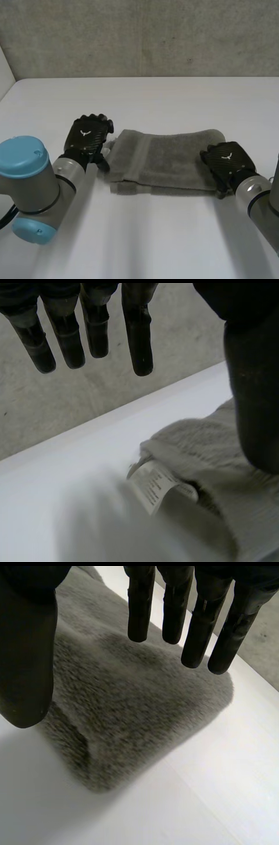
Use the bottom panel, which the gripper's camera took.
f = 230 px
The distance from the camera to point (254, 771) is 29.9cm.
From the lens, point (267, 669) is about 60.1cm away.
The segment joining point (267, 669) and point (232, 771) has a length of 43.0cm.
